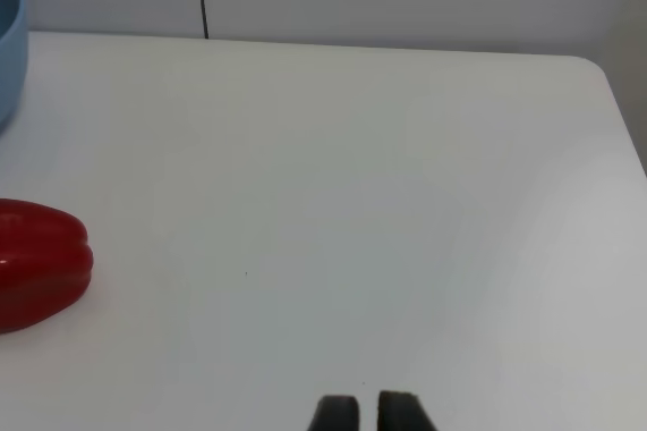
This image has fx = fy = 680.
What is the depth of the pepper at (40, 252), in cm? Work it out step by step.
Physical span ≈ 7.0 cm
Edges: (40, 204), (40, 321)
Span in pixels = 321 - 204 = 117 px
Distance from the camera = focal length * physical span / span in pixels = 680 * 7.0 / 117 = 40.7 cm
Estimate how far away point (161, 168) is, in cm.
52.6
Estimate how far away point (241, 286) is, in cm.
45.1
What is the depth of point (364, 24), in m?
0.64
